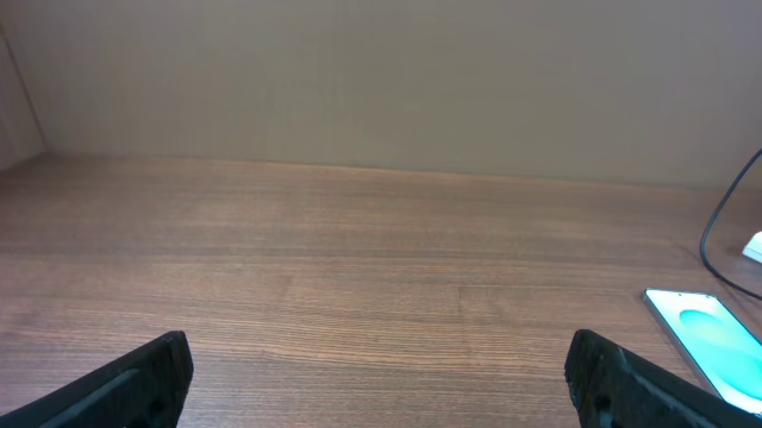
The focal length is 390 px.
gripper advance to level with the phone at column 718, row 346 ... 6.8 inches
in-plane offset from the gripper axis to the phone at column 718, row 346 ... 11.3 inches to the right and 6.8 inches down
